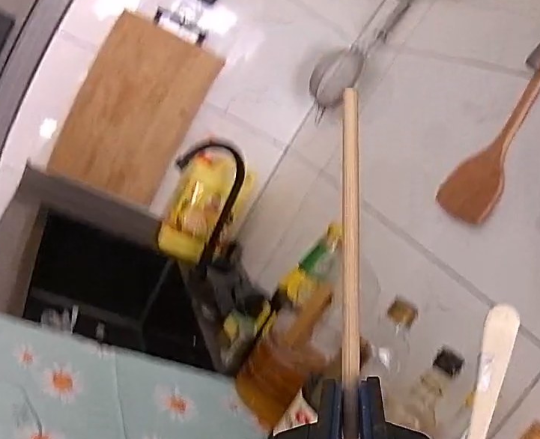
**Question:** How far from the camera would you say the spot at [25, 344] is? Give it in centimeters. Answer in a sentence.
**Answer:** It's about 49.8 cm away.

**Question:** Work out how far the spot at [307, 62] is from the spot at [461, 91]. Give it in centimeters. Tell me briefly.
**Answer:** 44.6 cm

**Question:** Which is closer: the spot at [347, 353], the spot at [279, 212]? Answer in a sentence.
**Answer:** The spot at [347, 353] is closer.

**Question:** How far into the scene is the spot at [262, 157], counting from the camera? Give it in centimeters. Tell me briefly.
**Answer:** Roughly 109.4 cm.

